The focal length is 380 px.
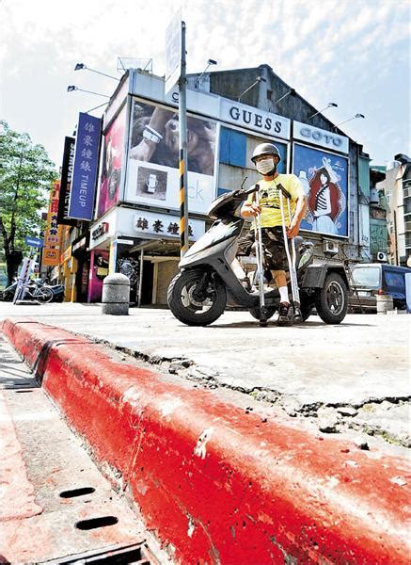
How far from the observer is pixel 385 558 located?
42cm

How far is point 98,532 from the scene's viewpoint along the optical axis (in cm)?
82

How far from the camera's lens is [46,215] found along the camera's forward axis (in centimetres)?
2952

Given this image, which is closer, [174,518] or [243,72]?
[174,518]

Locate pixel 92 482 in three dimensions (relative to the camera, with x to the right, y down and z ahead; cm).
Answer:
(-31, 54, 104)

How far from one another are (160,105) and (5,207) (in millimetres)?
12746

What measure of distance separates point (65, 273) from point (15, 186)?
5919 millimetres

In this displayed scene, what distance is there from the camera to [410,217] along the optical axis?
1618 inches

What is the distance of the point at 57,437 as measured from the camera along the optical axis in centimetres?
138

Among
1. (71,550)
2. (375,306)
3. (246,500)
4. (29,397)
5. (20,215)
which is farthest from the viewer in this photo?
(20,215)

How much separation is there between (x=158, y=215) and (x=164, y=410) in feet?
47.6

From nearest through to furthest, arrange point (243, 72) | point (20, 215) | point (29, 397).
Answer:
1. point (29, 397)
2. point (243, 72)
3. point (20, 215)

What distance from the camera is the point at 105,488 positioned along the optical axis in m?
1.02

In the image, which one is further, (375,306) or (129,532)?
(375,306)

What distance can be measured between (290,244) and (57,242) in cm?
2592

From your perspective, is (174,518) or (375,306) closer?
(174,518)

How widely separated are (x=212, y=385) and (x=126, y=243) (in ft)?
44.9

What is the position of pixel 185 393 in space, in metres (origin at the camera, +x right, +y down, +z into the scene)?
(-0.05, 0.31, 1.06)

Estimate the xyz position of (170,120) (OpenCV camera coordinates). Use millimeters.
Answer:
(-1412, -6582, 15547)

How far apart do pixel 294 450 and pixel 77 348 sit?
152cm

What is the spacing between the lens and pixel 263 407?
1020 millimetres

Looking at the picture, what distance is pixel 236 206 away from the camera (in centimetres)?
418

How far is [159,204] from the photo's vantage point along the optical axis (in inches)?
592
